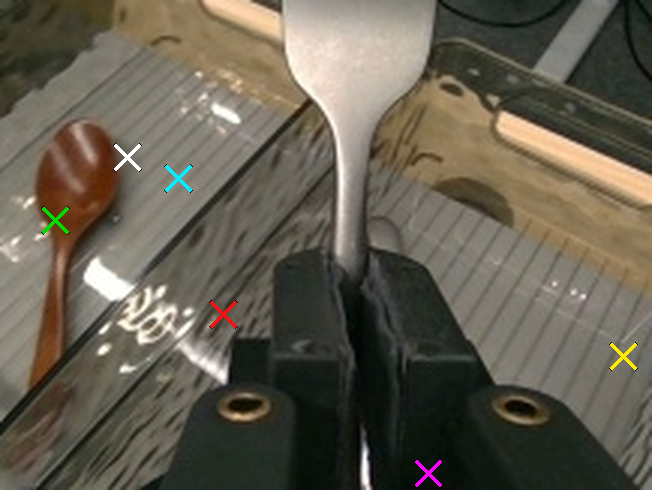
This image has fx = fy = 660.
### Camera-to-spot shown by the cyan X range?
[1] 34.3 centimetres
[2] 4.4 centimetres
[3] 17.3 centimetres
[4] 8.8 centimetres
1

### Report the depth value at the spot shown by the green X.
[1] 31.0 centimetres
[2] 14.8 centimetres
1

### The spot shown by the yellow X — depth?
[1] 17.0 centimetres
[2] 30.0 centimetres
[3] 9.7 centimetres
2

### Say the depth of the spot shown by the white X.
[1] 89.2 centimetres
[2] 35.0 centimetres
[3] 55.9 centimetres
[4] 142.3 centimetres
2

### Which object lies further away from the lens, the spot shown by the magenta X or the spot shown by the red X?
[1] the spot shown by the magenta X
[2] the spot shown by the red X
2

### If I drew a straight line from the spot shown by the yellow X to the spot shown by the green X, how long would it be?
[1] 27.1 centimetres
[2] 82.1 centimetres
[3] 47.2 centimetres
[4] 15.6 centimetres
1

